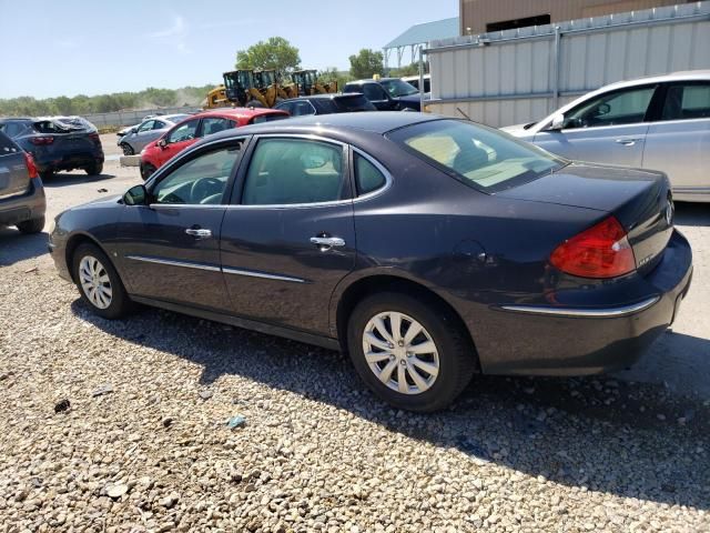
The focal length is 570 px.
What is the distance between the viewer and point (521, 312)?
8.59ft

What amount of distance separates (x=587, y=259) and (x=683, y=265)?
0.83 m

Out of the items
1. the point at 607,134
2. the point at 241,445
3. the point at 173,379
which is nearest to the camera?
the point at 241,445

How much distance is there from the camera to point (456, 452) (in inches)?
110

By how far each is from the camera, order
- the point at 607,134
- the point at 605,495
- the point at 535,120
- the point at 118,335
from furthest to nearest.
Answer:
1. the point at 535,120
2. the point at 607,134
3. the point at 118,335
4. the point at 605,495

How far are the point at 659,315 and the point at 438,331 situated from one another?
1024mm

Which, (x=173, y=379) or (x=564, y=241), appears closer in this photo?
(x=564, y=241)

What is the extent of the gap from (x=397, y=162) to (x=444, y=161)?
26 cm

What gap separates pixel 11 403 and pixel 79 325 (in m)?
1.20

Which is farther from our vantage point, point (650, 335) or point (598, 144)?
point (598, 144)

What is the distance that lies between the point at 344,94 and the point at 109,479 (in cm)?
1361

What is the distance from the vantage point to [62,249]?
4.85m

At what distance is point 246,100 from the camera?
24.9m

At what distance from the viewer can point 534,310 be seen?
8.48 feet

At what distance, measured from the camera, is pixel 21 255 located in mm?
7391

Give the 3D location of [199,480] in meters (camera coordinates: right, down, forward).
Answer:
(-0.76, 1.04, 2.75)

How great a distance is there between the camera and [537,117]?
1012 centimetres

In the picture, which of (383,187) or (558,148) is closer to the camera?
(383,187)

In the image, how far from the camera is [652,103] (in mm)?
6156

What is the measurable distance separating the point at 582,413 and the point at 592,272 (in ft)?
3.01

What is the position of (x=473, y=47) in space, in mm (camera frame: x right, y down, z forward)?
(2150, -3987, 10289)

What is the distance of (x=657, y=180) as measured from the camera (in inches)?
122

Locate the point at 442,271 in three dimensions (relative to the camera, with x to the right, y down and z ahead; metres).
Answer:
(0.42, 0.02, 2.73)
